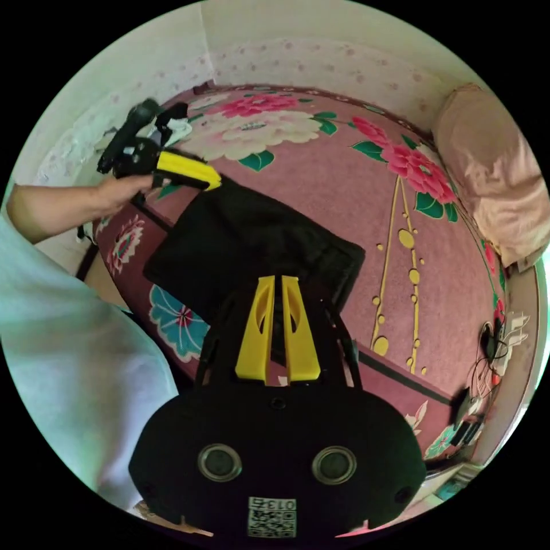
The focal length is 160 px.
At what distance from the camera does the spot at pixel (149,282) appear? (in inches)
14 inches
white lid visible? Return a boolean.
False
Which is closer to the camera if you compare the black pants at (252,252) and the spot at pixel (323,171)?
The black pants at (252,252)
